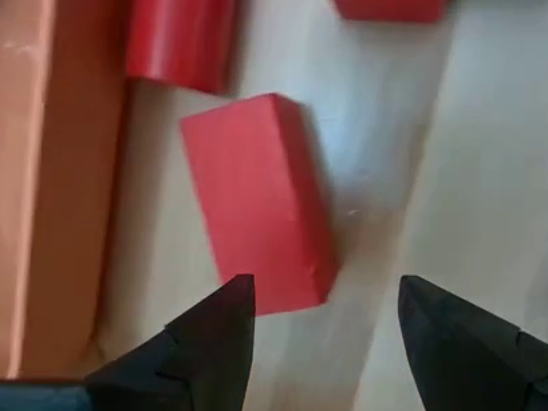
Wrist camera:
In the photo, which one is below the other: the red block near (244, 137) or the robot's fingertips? the robot's fingertips
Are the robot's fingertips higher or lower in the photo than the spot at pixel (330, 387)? higher
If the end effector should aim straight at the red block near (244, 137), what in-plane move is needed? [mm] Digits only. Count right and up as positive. [-23, 36]
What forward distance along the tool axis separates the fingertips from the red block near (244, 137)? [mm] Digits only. 25
